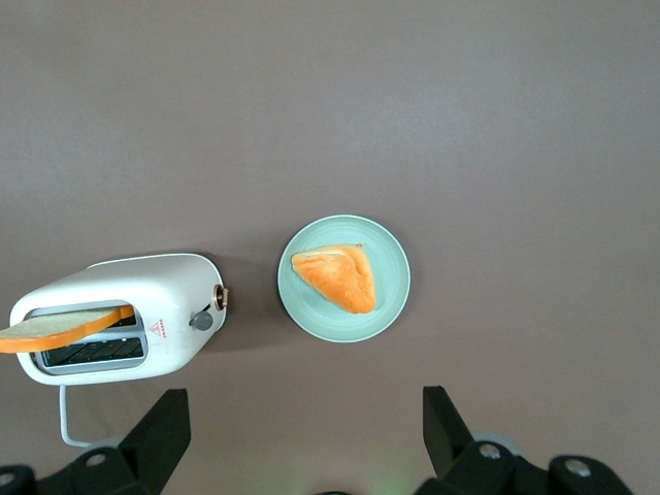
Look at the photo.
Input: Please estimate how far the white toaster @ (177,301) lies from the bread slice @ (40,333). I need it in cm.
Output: I'd say 13.8 centimetres.
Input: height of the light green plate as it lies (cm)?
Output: It's 1.8 centimetres tall.
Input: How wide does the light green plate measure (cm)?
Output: Looks like 20.1 centimetres.
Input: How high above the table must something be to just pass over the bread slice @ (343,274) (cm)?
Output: It reaches 4.7 centimetres.
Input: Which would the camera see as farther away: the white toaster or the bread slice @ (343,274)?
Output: The farther one is the bread slice.
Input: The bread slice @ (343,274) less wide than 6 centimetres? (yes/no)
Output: No.
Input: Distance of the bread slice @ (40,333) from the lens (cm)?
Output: It's about 41.2 centimetres away.
